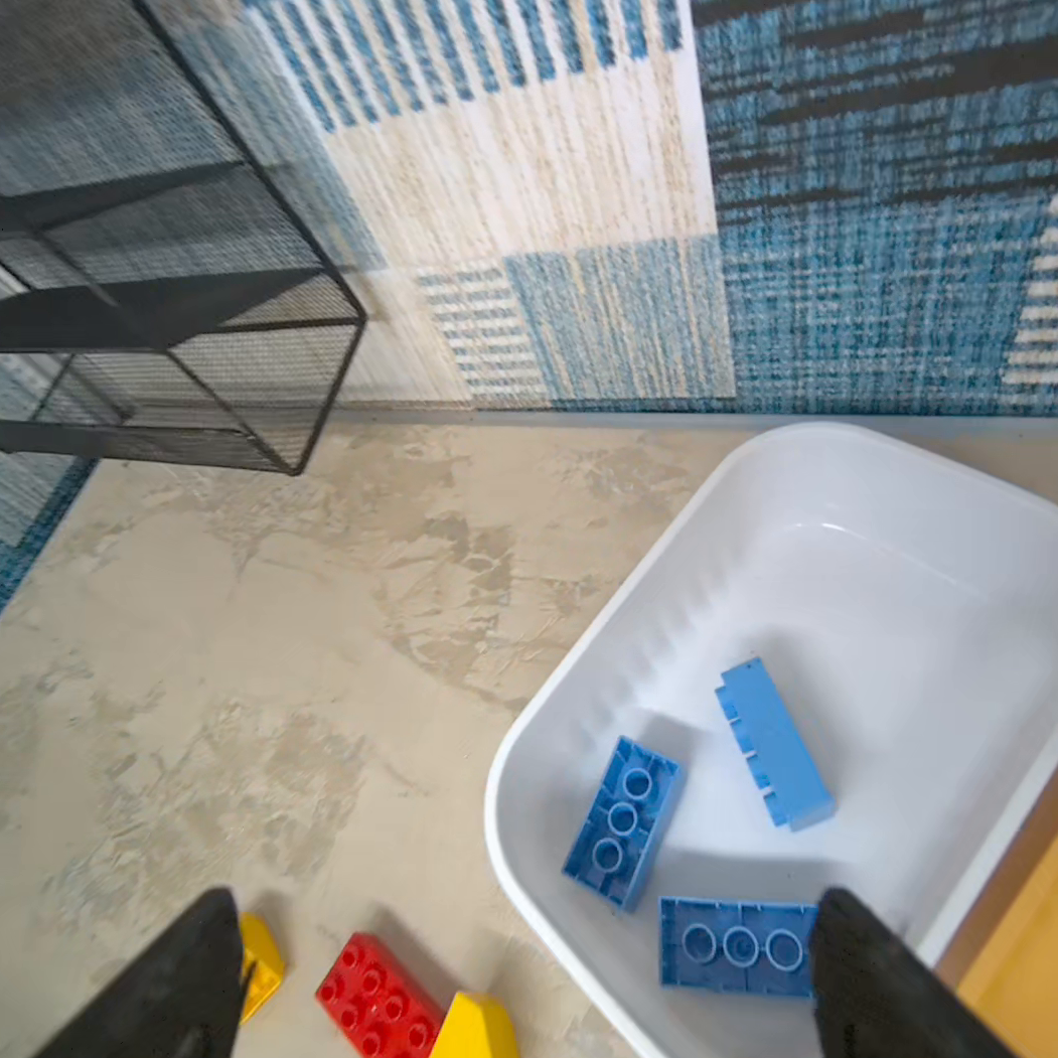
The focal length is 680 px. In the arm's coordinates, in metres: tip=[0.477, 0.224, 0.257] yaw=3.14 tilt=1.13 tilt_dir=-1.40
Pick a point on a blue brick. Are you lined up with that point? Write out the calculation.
Blue brick: pixel (728, 945)
Going straight down, the gripper lands at: (713, 1030)
Gap right in the picture ≈ 0.010 m
Gap up in the picture ≈ 0.026 m
Picture right, in the arm's axes = (cos(yaw), sin(yaw)) = (cos(3.14), sin(3.14)) = (-1.000, 0.002)
Picture up, in the arm's axes = (-sin(yaw), cos(yaw)) = (-0.002, -1.000)
Move = gap right * picture right + gap up * picture up = 0.010 * (-1.000, 0.002) + 0.026 * (-0.002, -1.000) = (-0.010, -0.026) m
Goal = tip + move = (0.477, 0.224) + (-0.010, -0.026) = (0.467, 0.198) m
Length of the move = sqrt((-0.010)^2 + (-0.026)^2) = 0.028 m
Lined up (within 0.02 m)? 0.028 >= 0.02, so no
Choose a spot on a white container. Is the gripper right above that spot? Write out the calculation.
White container: pixel (922, 597)
Going straight down, the gripper lands at: (713, 1030)
Gap right in the picture ≈ 0.124 m
Gap up in the picture ≈ 0.158 m
Picture right, in the arm's axes = (cos(yaw), sin(yaw)) = (cos(3.14), sin(3.14)) = (-1.000, 0.002)
Picture up, in the arm's axes = (-sin(yaw), cos(yaw)) = (-0.002, -1.000)
Move = gap right * picture right + gap up * picture up = 0.124 * (-1.000, 0.002) + 0.158 * (-0.002, -1.000) = (-0.124, -0.158) m
Goal = tip + move = (0.477, 0.224) + (-0.124, -0.158) = (0.353, 0.066) m
Length of the move = sqrt((-0.124)^2 + (-0.158)^2) = 0.201 m
Lined up (within 0.02 m)? 0.201 >= 0.02, so no
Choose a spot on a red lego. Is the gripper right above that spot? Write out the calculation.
Red lego: pixel (371, 1000)
Going straight down, the gripper lands at: (713, 1030)
Gap right in the picture ≈ -0.152 m
Gap up in the picture ≈ 0.015 m
Picture right, in the arm's axes = (cos(yaw), sin(yaw)) = (cos(3.14), sin(3.14)) = (-1.000, 0.002)
Picture up, in the arm's axes = (-sin(yaw), cos(yaw)) = (-0.002, -1.000)
Move = gap right * picture right + gap up * picture up = -0.152 * (-1.000, 0.002) + 0.015 * (-0.002, -1.000) = (0.152, -0.015) m
Goal = tip + move = (0.477, 0.224) + (0.152, -0.015) = (0.629, 0.209) m
Length of the move = sqrt(0.152^2 + (-0.015)^2) = 0.153 m
Lined up (within 0.02 m)? 0.153 >= 0.02, so no
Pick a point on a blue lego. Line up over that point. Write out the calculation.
Blue lego: pixel (781, 764)
Going straight down, the gripper lands at: (713, 1030)
Gap right in the picture ≈ 0.044 m
Gap up in the picture ≈ 0.084 m
Picture right, in the arm's axes = (cos(yaw), sin(yaw)) = (cos(3.14), sin(3.14)) = (-1.000, 0.002)
Picture up, in the arm's axes = (-sin(yaw), cos(yaw)) = (-0.002, -1.000)
Move = gap right * picture right + gap up * picture up = 0.044 * (-1.000, 0.002) + 0.084 * (-0.002, -1.000) = (-0.044, -0.084) m
Goal = tip + move = (0.477, 0.224) + (-0.044, -0.084) = (0.433, 0.140) m
Length of the move = sqrt((-0.044)^2 + (-0.084)^2) = 0.095 m
Lined up before moving (within 0.02 m)? 0.095 >= 0.02, so no
